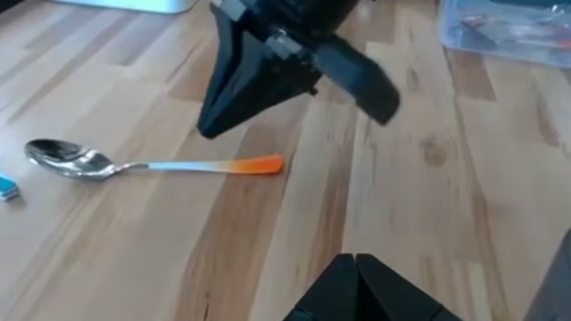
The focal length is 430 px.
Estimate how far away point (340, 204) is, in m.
0.294
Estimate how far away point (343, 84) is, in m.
0.216
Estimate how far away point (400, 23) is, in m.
0.536
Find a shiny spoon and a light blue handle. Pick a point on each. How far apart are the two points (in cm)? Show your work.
Shiny spoon: at (68, 158), depth ≈ 28.9 cm
Light blue handle: at (0, 183), depth ≈ 27.2 cm
Offset in the image plane ≈ 3.8 cm
Depth offset = 28.9 - 27.2 = 1.7 cm
Straight-line distance = √(offset in the image plane² + depth offset²) = √(3.8² + 1.7²) = 4.2 cm
